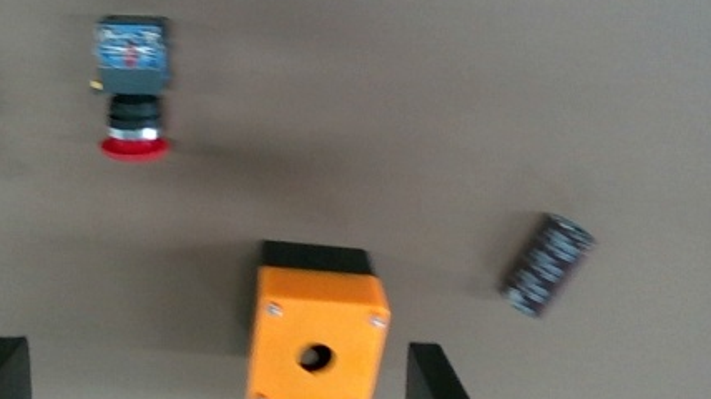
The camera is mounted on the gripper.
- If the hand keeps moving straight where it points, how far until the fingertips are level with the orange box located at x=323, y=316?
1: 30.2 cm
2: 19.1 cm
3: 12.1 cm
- 2: 19.1 cm
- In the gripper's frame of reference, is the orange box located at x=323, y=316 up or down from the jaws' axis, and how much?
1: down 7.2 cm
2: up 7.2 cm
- 1: down 7.2 cm
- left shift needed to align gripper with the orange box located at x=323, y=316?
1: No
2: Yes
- 1: No
